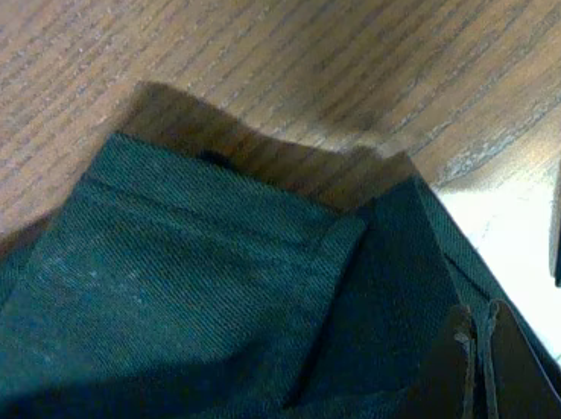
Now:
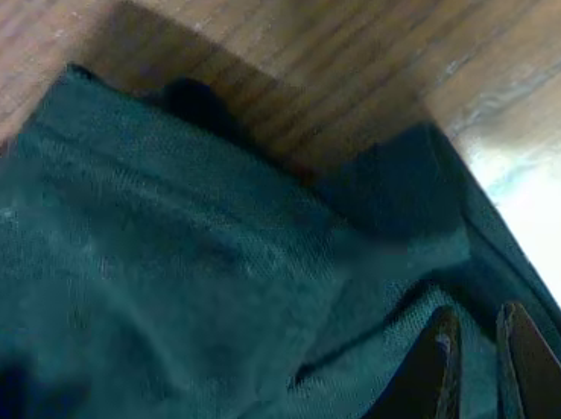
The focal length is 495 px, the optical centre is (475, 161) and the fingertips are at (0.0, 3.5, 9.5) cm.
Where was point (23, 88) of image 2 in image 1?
[70, 166]
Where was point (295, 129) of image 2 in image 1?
[301, 190]
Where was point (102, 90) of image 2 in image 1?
[137, 144]
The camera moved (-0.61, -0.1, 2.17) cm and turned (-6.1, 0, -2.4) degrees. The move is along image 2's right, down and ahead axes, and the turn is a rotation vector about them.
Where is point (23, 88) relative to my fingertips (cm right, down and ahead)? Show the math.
In image 1: (70, 166)
Lens distortion: small
Without the rotation = (70, 166) rotated by (6.1, 0, 2.4) degrees = (69, 96)
Parallax in x = 69 - 23 = 46 px
Pixels from centre = 69 - 475 = -406 px
Depth = (focal length * move right - pixels from centre * move ahead) / parallax = (495 * (-0.61) - (-406) * 2.17) / 46 = (-301.95 - (-881.02)) / 46 = 579.07 / 46 = 12.6 cm
Right of the camera ≈ -11.7 cm
Down from the camera ≈ -1.9 cm
From the fingertips = (right, down, depth) - fingertips = (-11.7, -1.9, 12.6) - (0.0, 3.5, 9.5) = (-11.7, -5.4, 3.1) cm
Would the fingertips close on that exact spot? no
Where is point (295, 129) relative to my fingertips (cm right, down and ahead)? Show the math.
In image 1: (301, 190)
Lens distortion: small
Without the rotation = (301, 190) rotated by (6.1, 0, 2.4) degrees = (301, 130)
Parallax in x = 301 - 295 = 6 px, too small to triangulate
Depth by eye ≈ 13.2 cm
Right of the camera = (x - centre x) * depth / focal length = (295 - 475) * 13.2 / 495 = -4.8 cm
Down from the camera = (y - centre y) * depth / focal length = (129 - 161) * 13.2 / 495 = -0.9 cm
From the fingertips = (right, down, depth) - fingertips = (-4.8, -0.9, 13.2) - (0.0, 3.5, 9.5) = (-4.8, -4.4, 3.7) cm
Would the fingertips close on that exact spot? no
